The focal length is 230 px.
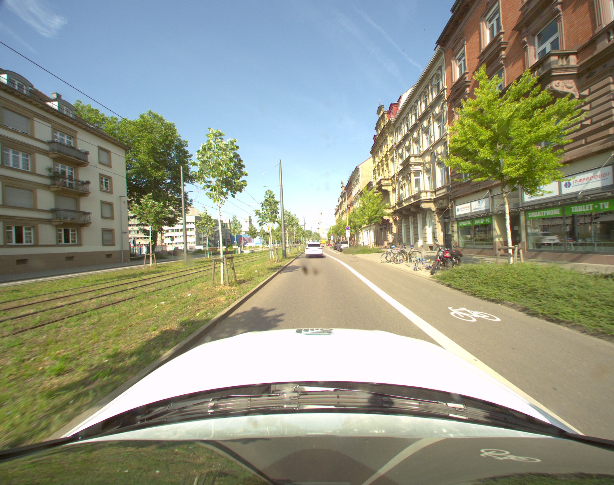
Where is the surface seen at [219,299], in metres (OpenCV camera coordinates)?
(-2.42, 1.52, 6.08)

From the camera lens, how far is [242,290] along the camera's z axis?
23.1 ft

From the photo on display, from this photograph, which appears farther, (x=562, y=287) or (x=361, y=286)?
(x=361, y=286)

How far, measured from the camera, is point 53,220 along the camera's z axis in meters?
21.5

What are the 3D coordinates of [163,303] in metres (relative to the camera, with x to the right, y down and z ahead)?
(-4.16, 1.74, 6.45)

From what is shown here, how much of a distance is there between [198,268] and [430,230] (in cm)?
2113

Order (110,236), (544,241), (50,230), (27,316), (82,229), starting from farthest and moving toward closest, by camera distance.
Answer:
1. (110,236)
2. (82,229)
3. (50,230)
4. (544,241)
5. (27,316)

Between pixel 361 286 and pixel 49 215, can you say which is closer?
pixel 361 286

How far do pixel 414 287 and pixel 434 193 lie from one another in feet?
53.5

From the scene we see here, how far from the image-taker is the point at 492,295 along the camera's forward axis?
559 centimetres

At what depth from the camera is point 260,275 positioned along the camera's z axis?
10.4 meters

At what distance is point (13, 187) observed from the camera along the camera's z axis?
62.2 ft

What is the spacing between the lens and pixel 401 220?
2938 cm

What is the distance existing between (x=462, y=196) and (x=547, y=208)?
6.29 metres

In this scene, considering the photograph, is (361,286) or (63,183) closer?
(361,286)

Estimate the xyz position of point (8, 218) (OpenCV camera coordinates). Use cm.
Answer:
(-2440, -180, 1851)

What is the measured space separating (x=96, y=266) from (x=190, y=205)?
17948mm

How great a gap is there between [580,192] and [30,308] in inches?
777

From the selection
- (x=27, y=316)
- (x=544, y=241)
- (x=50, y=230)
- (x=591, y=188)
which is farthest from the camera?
(x=50, y=230)

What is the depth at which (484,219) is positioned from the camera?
586 inches

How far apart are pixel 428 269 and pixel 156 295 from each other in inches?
436

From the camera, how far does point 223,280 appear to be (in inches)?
373

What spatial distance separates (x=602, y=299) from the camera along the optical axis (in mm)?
4004
